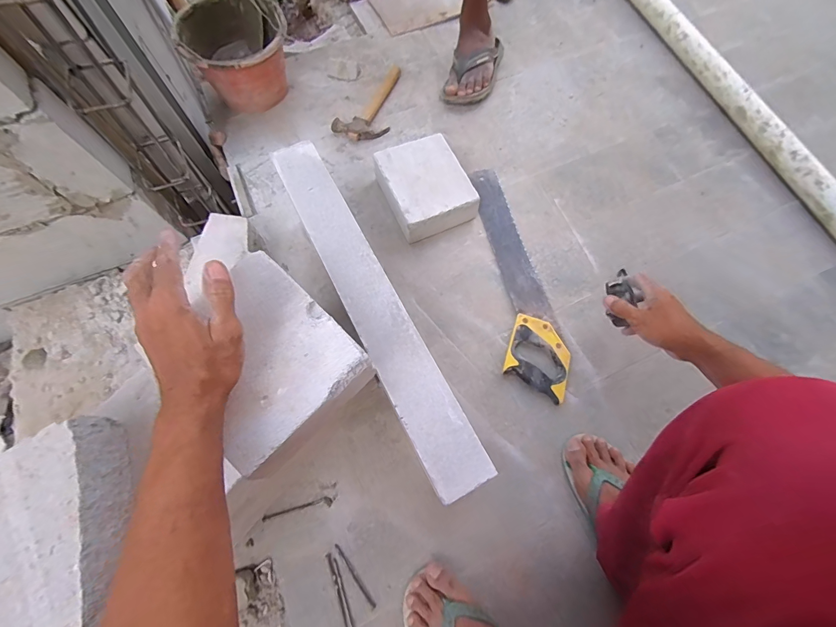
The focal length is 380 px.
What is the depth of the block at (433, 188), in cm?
80.3
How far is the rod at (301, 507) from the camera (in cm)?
61.0
